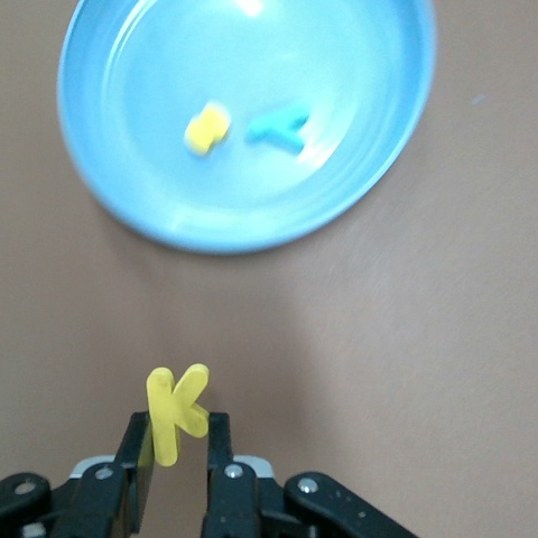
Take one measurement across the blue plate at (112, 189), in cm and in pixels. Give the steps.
True size ≈ 18.5 cm
Opposite edges: (61, 127), (415, 127)
Apparent size = 415 - 61 = 354 px
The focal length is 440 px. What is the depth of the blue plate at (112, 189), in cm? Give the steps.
Depth = focal length · true size / apparent size = 440 · 18.5 / 354 = 23.0 cm
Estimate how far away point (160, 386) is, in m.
0.149
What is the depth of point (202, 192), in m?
0.241
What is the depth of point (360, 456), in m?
0.227
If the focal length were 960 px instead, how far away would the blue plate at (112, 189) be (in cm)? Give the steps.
Depth = focal length · true size / apparent size = 960 · 18.5 / 354 = 50.2 cm
